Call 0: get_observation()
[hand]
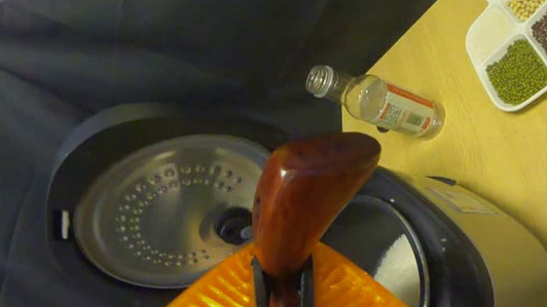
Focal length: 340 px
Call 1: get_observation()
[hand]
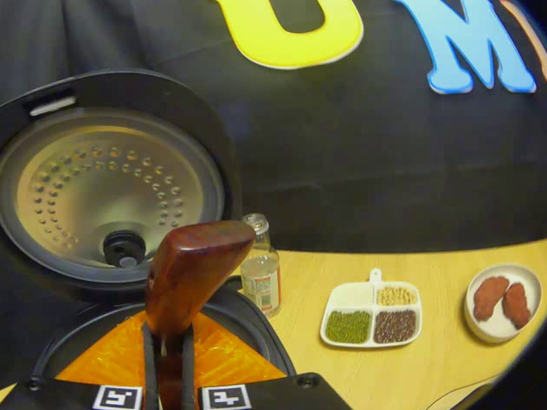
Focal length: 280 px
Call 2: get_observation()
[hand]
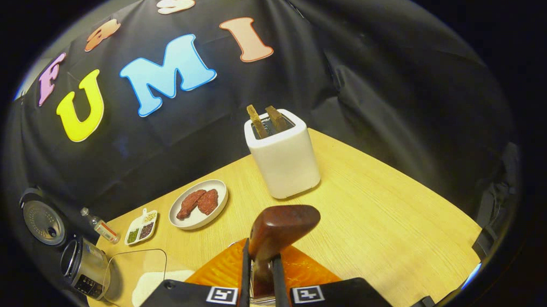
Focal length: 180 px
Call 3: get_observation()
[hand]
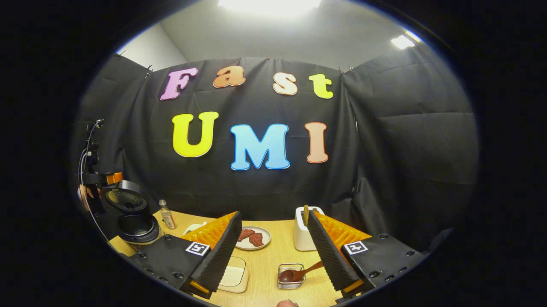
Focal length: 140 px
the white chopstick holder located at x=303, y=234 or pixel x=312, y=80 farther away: pixel x=312, y=80
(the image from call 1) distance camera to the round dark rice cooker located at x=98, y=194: 17.4 cm
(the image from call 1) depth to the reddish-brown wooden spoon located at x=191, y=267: 7.8 cm
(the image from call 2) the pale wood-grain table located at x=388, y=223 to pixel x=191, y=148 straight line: 70.8 cm
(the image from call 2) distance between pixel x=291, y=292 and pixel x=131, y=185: 82.3 cm
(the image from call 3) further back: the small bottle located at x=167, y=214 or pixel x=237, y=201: pixel x=237, y=201
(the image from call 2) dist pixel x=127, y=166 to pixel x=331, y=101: 99.9 cm
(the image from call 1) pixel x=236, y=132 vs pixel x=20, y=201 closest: pixel x=20, y=201
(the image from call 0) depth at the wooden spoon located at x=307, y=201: 9.0 cm
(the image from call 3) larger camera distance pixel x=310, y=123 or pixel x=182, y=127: pixel x=310, y=123
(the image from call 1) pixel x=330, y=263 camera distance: 58.1 cm
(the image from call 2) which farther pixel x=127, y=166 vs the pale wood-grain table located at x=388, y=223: pixel x=127, y=166
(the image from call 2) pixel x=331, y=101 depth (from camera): 78.5 cm
